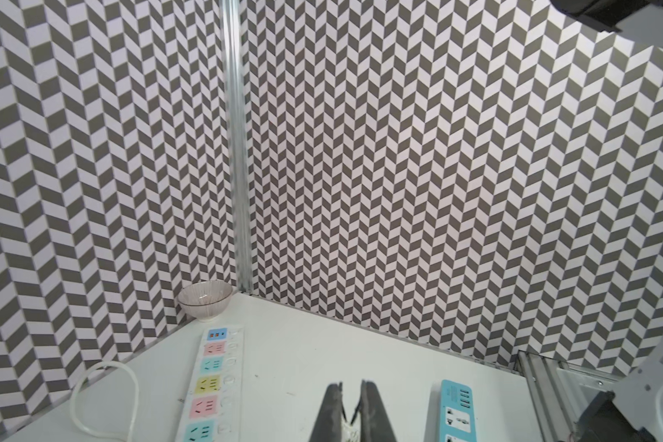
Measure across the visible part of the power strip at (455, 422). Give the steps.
Physical span ≈ 5.3 cm
Opposite edges: (439, 422), (474, 422)
Span in pixels = 474 - 439 = 35 px
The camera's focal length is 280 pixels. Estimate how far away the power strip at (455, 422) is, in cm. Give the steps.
Depth = focal length · physical span / span in pixels = 280 · 5.3 / 35 = 42.4 cm
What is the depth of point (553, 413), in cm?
46.1
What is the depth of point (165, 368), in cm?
51.9
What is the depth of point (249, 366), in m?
0.530
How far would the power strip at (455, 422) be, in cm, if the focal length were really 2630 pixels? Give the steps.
Depth = focal length · physical span / span in pixels = 2630 · 5.3 / 35 = 398.3 cm
